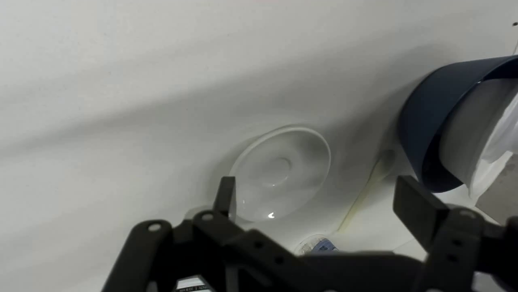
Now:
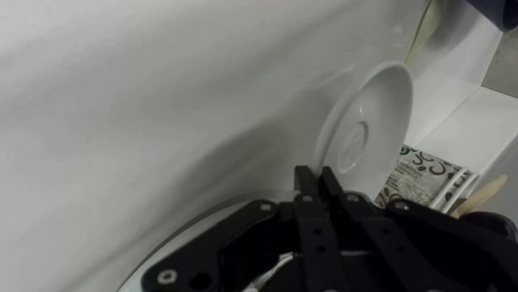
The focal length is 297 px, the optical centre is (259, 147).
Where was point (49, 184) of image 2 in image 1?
[75, 249]
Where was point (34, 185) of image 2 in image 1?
[67, 248]
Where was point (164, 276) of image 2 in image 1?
on the gripper
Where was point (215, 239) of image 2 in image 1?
on the gripper
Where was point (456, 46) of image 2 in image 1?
hidden
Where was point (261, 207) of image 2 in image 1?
on the gripper
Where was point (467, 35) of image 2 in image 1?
hidden
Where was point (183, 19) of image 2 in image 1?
[167, 174]
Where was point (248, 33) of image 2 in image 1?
[210, 179]
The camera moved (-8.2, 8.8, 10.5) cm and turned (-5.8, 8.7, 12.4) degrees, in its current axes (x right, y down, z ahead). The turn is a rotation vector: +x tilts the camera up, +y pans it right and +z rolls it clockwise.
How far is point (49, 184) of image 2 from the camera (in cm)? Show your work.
Same point in image 1: (75, 249)
Lens distortion: small
With the camera's turn undone = (75, 249) rotated by (5.8, -8.7, -12.4) degrees = (41, 270)
Parallax in y = 270 - 184 = 86 px
Pixels from centre = 270 - 147 = 123 px
Depth = (focal length * move down - pixels from centre * move ahead) / parallax = (297 * 8.8 - 123 * 10.5) / 86 = (2613.6 - 1291.5) / 86 = 1322.1 / 86 = 15.4 cm
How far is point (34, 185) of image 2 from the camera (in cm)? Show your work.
Same point in image 1: (67, 248)
Lens distortion: small
With the camera's turn undone = (67, 248) rotated by (5.8, -8.7, -12.4) degrees = (32, 271)
Parallax in y = 271 - 185 = 86 px
Pixels from centre = 271 - 147 = 124 px
Depth = (focal length * move down - pixels from centre * move ahead) / parallax = (297 * 8.8 - 124 * 10.5) / 86 = (2613.6 - 1302) / 86 = 1311.6 / 86 = 15.3 cm
